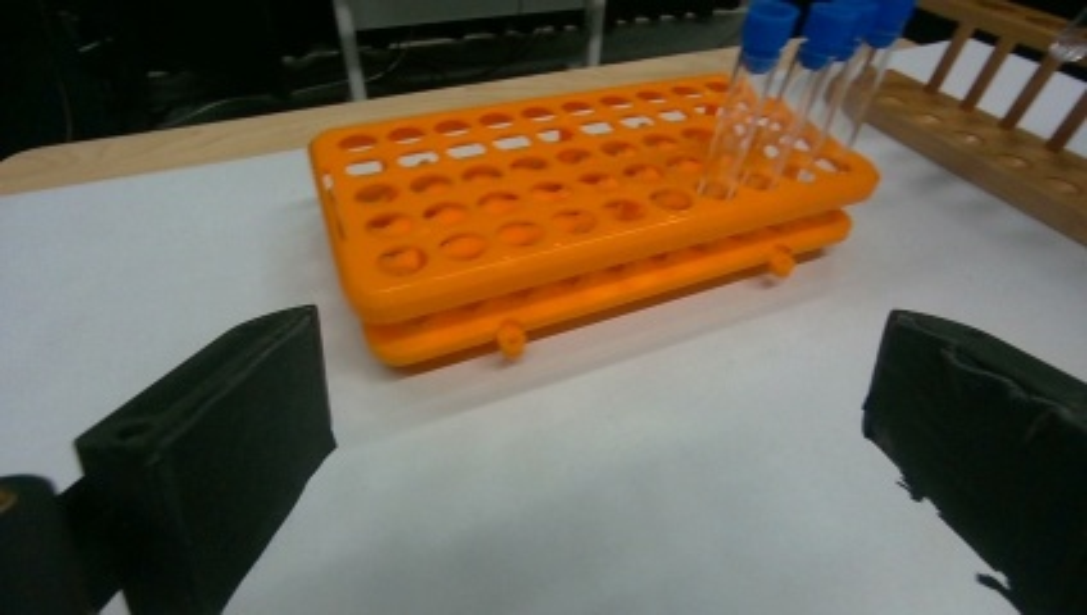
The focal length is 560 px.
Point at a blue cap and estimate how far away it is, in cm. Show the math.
Location: (760, 44)
Opposite edges: (744, 28), (782, 43)
Apparent span = √((782 - 744)² + (43 - 28)²) = 41 px
True span ≈ 1.4 cm
Depth = focal length × true span / apparent span = 560 × 1.4 / 41 = 19.1 cm
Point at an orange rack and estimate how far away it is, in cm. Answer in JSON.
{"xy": [519, 216], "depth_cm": 22.1}
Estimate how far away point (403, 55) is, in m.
1.942
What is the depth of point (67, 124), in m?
1.112
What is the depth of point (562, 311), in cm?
22.6
